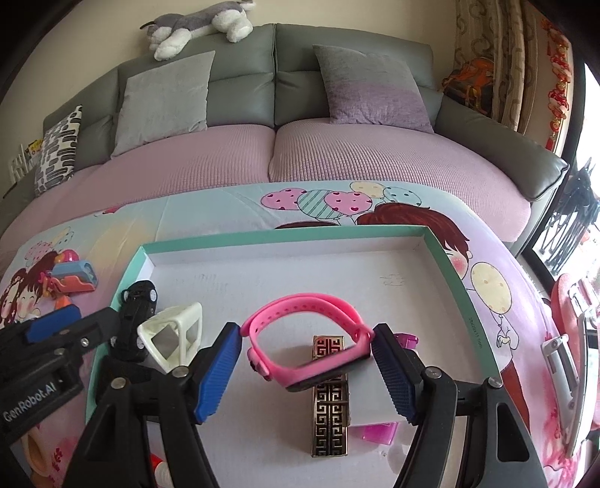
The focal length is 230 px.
[request] How far from the camera would you say the spot at pixel 474,327 is? Measure in millimetres. Digits only.
[reply] 139
[request] Say how far the spot at pixel 273,155 is from the spot at pixel 360,222. Measure in millimetres. Digits only.
[reply] 389
[request] Distance of the spot at pixel 273,155 from the lens? Measure in millimetres. Digits only.
[reply] 537
[request] Is the spot at pixel 456,208 at less than 100 millimeters from the camera?
[reply] No
[request] Would you say the spot at pixel 395,420 or the spot at pixel 160,152 is farther from the camera?
[reply] spot at pixel 160,152
